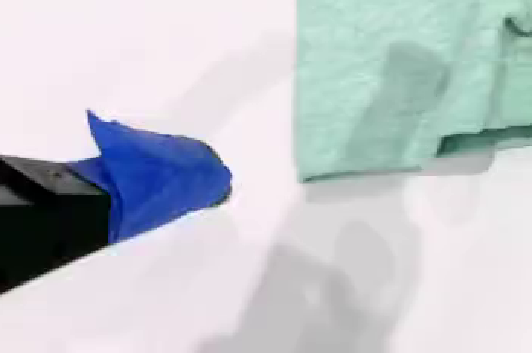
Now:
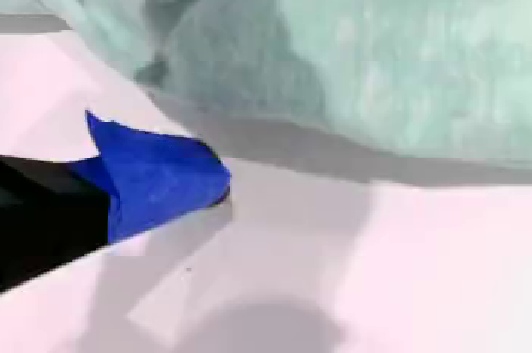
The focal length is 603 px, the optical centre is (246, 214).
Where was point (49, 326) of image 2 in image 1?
out of view
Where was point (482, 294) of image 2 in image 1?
out of view
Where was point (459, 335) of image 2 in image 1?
out of view
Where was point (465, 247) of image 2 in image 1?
out of view
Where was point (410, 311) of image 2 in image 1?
out of view
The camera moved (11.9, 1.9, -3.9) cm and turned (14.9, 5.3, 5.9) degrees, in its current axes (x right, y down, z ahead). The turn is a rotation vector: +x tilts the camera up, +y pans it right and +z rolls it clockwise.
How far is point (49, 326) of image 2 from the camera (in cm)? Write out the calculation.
Match in image 1: out of view, so can't triangulate
Estimated depth ≈ 15.4 cm
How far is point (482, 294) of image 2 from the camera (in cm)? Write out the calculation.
Match in image 1: out of view, so can't triangulate
Estimated depth ≈ 9.9 cm
